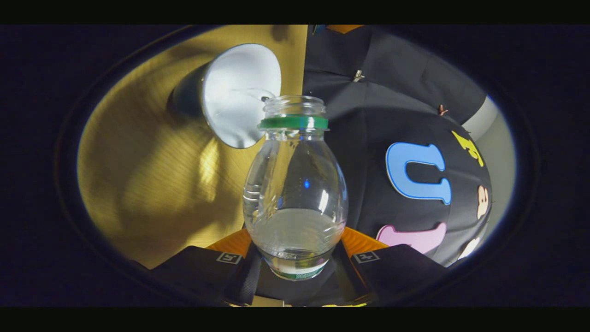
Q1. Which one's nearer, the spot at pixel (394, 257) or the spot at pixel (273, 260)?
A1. the spot at pixel (394, 257)

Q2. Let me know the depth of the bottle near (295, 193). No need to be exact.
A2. about 8 centimeters

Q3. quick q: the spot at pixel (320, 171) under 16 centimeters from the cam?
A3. yes

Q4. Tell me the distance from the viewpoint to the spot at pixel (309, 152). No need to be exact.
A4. about 8 centimeters

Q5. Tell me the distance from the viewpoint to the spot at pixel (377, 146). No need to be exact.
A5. about 49 centimeters

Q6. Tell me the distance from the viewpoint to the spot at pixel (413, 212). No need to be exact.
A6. about 38 centimeters

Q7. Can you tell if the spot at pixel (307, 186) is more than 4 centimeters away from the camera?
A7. yes

